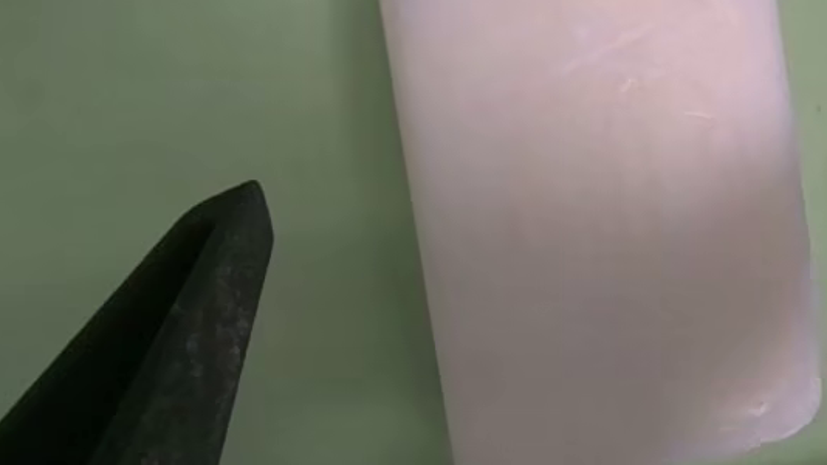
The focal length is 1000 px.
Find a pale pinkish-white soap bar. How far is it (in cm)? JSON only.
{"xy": [579, 22], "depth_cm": 14.8}
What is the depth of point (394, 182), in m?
0.171
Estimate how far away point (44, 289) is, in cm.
16.4
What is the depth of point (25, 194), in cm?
16.3
